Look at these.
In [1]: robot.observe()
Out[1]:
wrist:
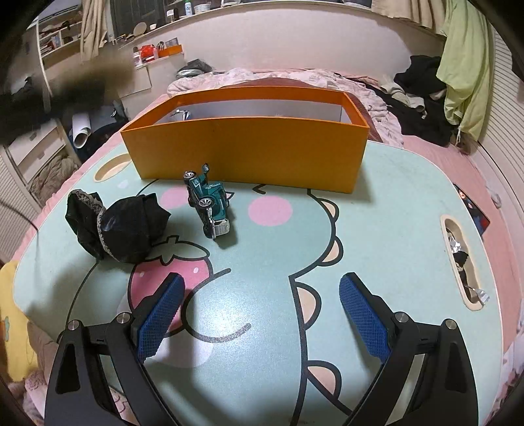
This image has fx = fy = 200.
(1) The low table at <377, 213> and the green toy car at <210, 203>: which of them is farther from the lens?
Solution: The low table.
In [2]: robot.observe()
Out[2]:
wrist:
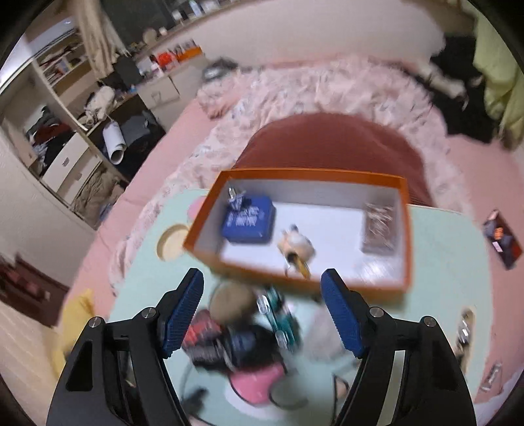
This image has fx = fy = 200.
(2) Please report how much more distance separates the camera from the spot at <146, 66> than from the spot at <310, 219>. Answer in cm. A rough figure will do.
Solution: 74 centimetres.
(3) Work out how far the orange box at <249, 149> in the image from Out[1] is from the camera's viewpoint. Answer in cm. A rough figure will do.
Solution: 16 centimetres.
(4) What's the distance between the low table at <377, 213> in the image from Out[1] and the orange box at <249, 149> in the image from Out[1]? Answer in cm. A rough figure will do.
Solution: 13 centimetres.
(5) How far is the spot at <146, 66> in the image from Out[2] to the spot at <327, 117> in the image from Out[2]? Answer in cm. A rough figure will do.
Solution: 152 centimetres.
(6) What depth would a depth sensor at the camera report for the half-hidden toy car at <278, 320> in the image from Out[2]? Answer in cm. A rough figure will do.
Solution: 18 centimetres.
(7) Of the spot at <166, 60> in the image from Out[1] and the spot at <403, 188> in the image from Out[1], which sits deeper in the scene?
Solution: The spot at <166, 60> in the image from Out[1].
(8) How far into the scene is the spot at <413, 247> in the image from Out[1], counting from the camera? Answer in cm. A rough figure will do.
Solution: 14 centimetres.
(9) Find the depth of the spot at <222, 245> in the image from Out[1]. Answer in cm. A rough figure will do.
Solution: 15 centimetres.
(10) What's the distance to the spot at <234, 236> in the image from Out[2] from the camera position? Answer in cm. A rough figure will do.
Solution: 25 centimetres.
